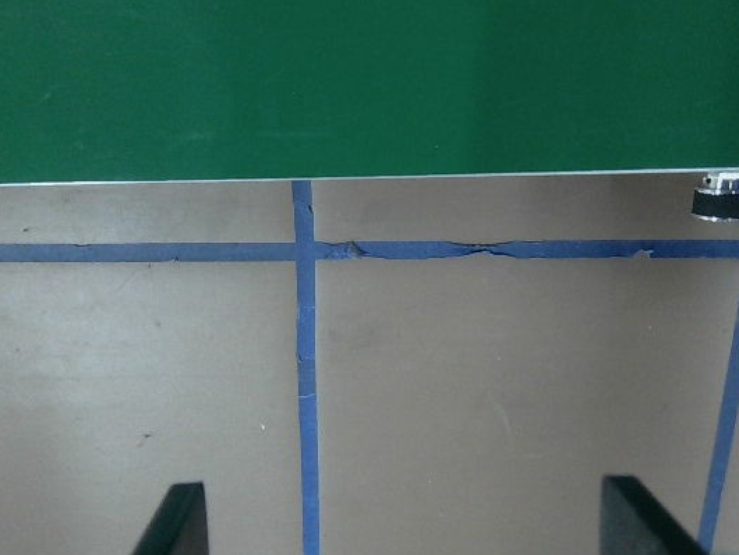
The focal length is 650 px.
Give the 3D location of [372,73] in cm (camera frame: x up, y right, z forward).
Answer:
(7.9, 0.1, 24.8)

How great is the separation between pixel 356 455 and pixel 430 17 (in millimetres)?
245

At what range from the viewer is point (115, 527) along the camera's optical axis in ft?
1.285

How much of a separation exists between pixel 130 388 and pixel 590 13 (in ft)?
0.975

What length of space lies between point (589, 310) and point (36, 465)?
12.91 inches

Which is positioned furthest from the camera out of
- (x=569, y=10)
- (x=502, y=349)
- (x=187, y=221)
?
(x=502, y=349)

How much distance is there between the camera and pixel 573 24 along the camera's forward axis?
0.801 ft

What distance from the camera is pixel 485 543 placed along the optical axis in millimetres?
398

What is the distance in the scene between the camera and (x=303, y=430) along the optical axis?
374mm

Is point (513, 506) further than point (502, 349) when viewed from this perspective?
Yes

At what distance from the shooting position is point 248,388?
14.39 inches

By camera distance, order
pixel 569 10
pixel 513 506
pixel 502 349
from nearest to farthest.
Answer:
pixel 569 10 < pixel 502 349 < pixel 513 506

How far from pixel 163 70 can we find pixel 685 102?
0.202 metres

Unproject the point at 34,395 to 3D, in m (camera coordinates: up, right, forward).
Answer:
(-0.067, -0.190, 0.365)

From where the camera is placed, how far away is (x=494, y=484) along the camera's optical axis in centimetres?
38.6

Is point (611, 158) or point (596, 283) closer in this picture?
point (611, 158)

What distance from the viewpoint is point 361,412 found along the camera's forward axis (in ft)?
1.216

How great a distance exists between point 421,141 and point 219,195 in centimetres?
12.6

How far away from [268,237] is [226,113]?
3.90 inches

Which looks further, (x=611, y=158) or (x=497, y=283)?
(x=497, y=283)

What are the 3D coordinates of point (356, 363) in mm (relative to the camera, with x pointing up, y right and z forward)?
(-48, -7, 362)

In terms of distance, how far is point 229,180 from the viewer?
10.12 inches

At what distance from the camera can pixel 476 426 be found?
37.4 centimetres
